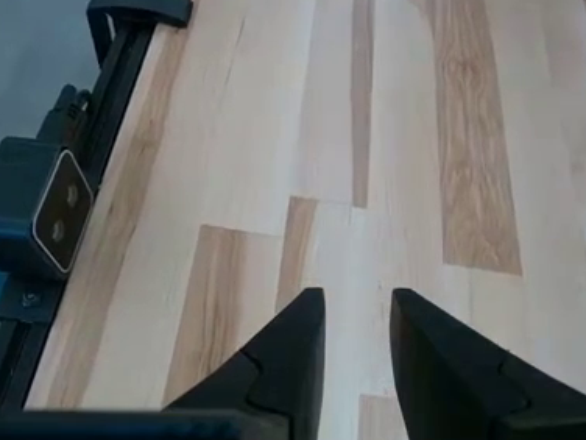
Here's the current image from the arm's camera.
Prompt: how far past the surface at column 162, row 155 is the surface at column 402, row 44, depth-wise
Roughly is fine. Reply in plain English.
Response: The surface at column 402, row 44 sits deeper in the scene than the surface at column 162, row 155, by 7 cm.

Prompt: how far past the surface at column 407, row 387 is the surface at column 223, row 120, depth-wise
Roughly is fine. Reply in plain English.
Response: The surface at column 223, row 120 sits deeper in the scene than the surface at column 407, row 387, by 20 cm.

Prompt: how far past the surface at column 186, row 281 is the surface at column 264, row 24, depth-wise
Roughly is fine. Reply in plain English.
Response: The surface at column 264, row 24 sits deeper in the scene than the surface at column 186, row 281, by 9 cm.

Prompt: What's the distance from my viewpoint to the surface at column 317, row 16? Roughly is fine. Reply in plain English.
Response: The surface at column 317, row 16 sits 35 cm from the camera.

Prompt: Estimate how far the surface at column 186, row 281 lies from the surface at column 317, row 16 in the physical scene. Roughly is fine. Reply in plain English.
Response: The actual distance between the surface at column 317, row 16 and the surface at column 186, row 281 is close to 21 cm.

